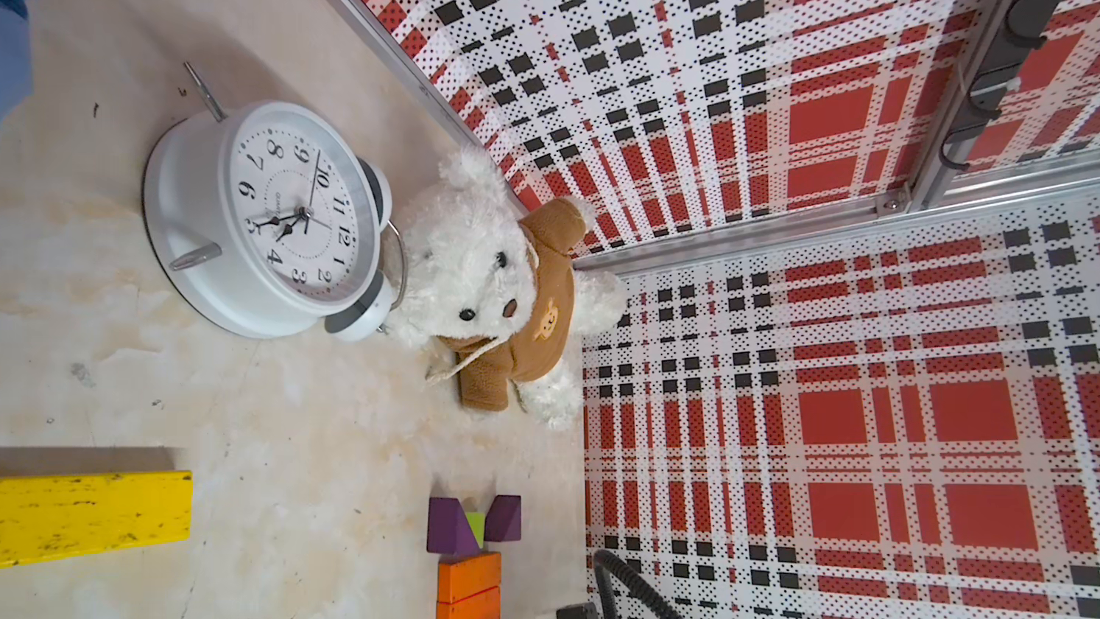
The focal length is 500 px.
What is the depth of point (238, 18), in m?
0.289
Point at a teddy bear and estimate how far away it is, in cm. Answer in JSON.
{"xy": [495, 289], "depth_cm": 36.3}
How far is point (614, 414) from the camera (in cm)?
80.6
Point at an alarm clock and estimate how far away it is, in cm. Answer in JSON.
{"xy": [263, 200], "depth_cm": 24.5}
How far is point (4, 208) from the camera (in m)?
0.192
